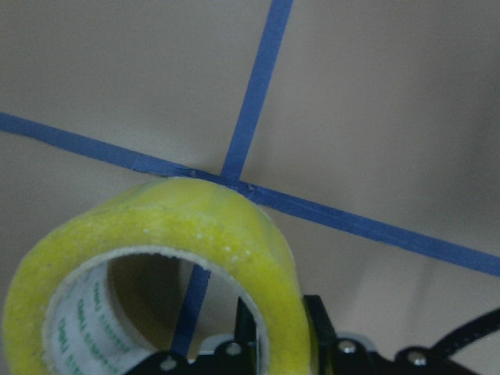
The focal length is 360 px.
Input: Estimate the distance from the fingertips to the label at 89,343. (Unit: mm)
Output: 80 mm
